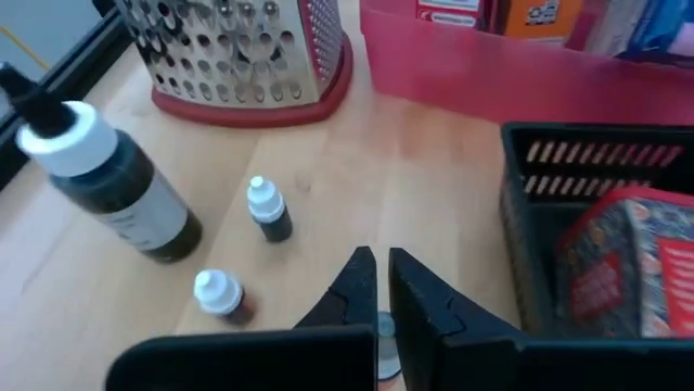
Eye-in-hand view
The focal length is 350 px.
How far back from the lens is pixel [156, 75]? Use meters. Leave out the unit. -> 0.243
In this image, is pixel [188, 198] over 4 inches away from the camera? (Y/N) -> Y.
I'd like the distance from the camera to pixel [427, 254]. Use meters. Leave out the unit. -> 0.195
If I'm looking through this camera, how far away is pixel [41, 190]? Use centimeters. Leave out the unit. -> 23.1
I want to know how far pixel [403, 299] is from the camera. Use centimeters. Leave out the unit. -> 8.2
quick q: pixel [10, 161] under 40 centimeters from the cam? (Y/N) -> Y.
